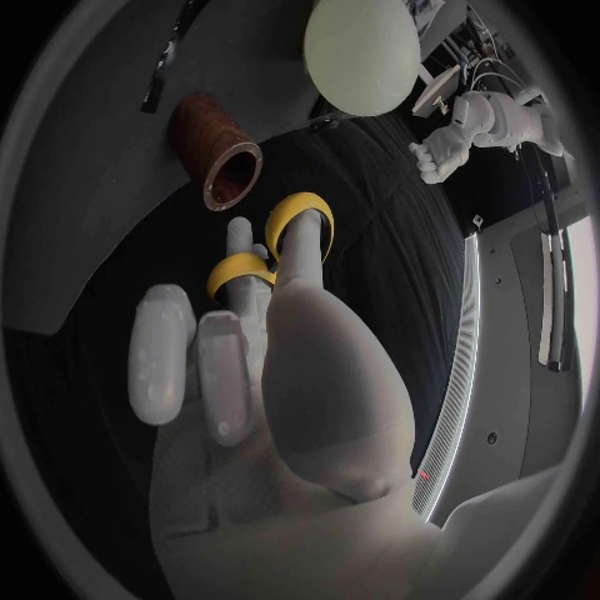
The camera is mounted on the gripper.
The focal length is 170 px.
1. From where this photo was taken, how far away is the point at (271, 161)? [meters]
It's roughly 0.625 m from the lens.
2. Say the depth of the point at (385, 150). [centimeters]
Approximately 106.3 cm.
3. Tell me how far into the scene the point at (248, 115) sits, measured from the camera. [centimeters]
The point at (248, 115) sits about 21.4 cm away.
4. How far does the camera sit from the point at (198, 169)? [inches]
I'd estimate 5.6 in.
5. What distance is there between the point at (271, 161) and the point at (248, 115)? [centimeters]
Around 46.7 cm.
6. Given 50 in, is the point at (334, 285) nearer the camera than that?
Yes
